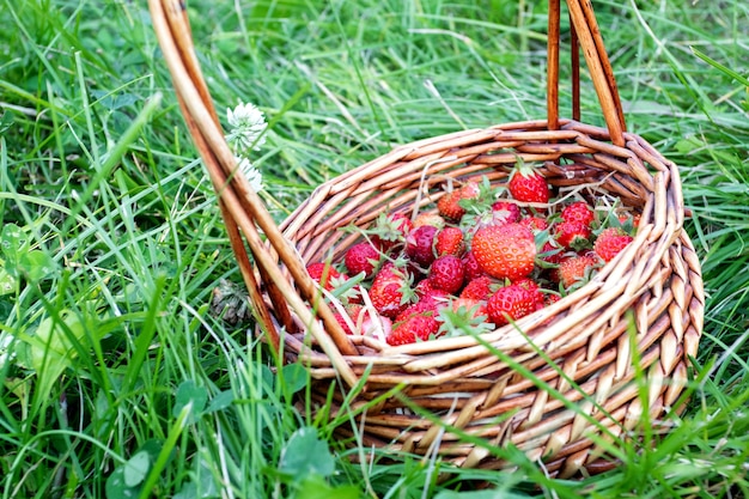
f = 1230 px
Operator: Determine the distance from the white clover flower located at (245, 127) to the pile of strawberries located at (470, 260). (Unit: cm) Tell me briefly.
Robot: Somewhere around 12.6 centimeters.
Operator: I'd like the distance from the camera to the pile of strawberries located at (470, 260). (Unit: cm) Answer in a sentence.
Robot: That's 59.5 centimeters.
Operator: Give me the direct distance from the point at (269, 162) to the ripe strawberry located at (505, 250). (Unit: cm) Tell me briefly.
Robot: Just about 25.8 centimeters.
Operator: I'm trying to figure out if the point at (269, 162) or the point at (451, 253) is closer to the camera. Which? Tell me briefly.
Robot: The point at (451, 253), it seems.
Operator: Depth estimate for the white clover flower located at (245, 127), please. (Unit: cm) Tell me briefly.
Robot: Somewhere near 58.8 centimeters.
Operator: Now find how far the point at (73, 405) is from the point at (357, 223). (Unit: cm) Tell me briefly.
Robot: Somewhere around 16.8 centimeters.
Operator: What depth would a depth sensor at the camera report for the ripe strawberry located at (505, 250) (cm)? Tell me briefly.
Robot: Close to 56.6 centimeters.
